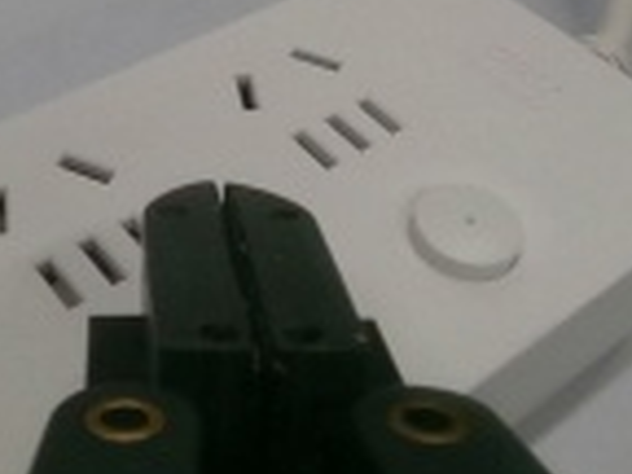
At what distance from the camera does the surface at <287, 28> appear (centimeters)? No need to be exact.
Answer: 15
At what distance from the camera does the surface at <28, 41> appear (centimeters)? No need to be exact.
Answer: 18
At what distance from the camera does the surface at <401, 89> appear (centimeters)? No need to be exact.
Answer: 15
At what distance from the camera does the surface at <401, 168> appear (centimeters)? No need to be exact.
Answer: 14
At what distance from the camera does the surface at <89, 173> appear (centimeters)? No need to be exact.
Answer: 13
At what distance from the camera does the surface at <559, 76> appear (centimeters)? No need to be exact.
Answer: 15
